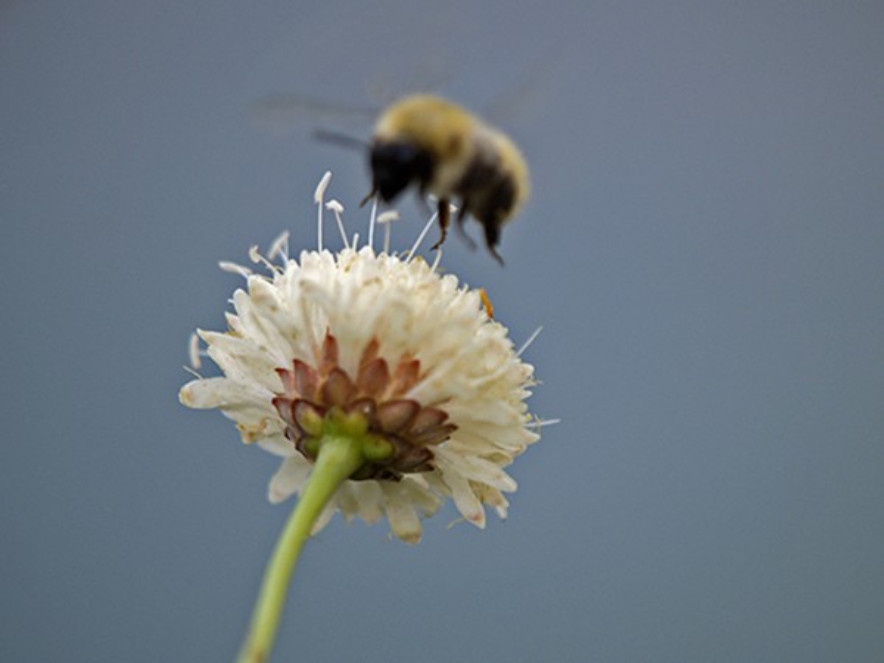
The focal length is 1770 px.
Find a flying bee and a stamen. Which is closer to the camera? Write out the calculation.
Flying bee: pixel (425, 156), depth: about 12.8 cm
Stamen: pixel (320, 205), depth: about 15.1 cm
Compare the depths: 12.8 < 15.1
Answer: flying bee
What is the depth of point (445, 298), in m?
0.138
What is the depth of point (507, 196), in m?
0.133
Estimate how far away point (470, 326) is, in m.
0.137
